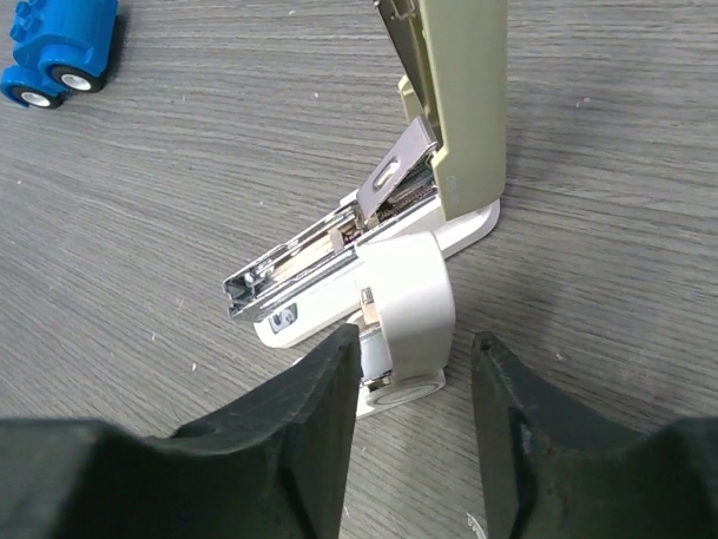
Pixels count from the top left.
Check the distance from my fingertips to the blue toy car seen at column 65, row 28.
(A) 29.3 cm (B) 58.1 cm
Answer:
A
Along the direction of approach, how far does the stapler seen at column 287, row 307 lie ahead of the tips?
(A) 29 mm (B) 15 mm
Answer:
A
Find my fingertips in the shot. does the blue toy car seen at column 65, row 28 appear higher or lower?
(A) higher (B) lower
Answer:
A
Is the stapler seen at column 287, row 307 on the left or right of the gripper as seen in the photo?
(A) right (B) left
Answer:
B
